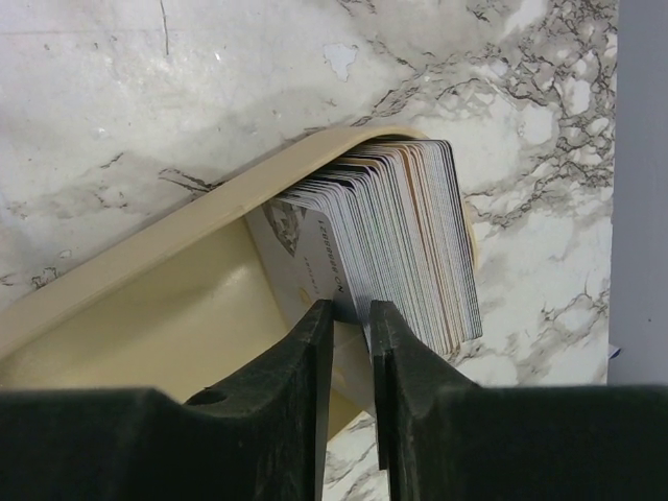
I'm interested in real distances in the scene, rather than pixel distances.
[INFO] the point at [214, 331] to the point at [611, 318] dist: 396 millimeters
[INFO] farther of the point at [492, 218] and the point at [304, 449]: the point at [492, 218]
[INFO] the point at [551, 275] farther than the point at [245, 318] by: 112 millimeters
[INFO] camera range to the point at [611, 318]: 418 millimeters
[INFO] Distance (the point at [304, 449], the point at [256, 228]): 112 millimeters
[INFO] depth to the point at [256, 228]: 174 millimeters
